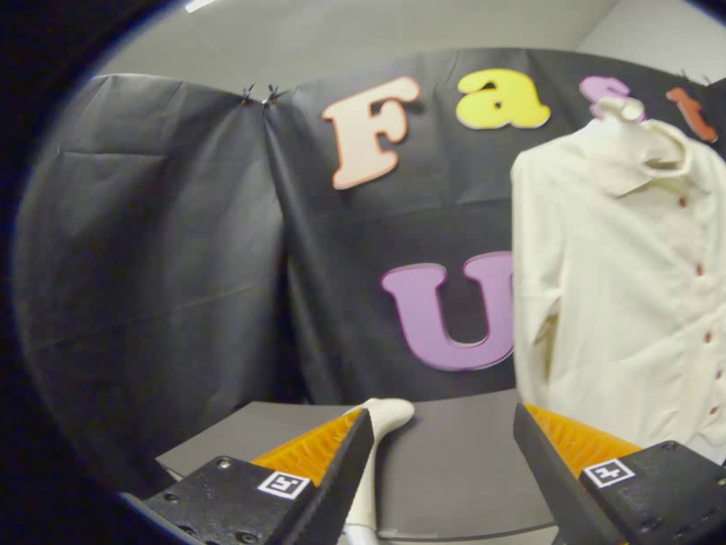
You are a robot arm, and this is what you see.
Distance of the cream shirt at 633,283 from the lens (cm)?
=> Roughly 21.7 cm
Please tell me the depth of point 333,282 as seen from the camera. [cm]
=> Roughly 71.2 cm
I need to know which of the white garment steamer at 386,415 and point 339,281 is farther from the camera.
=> Point 339,281
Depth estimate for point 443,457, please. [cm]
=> Roughly 26.7 cm
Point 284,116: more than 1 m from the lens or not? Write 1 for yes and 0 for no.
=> 0
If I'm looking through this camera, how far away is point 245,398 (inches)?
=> Roughly 23.2 in
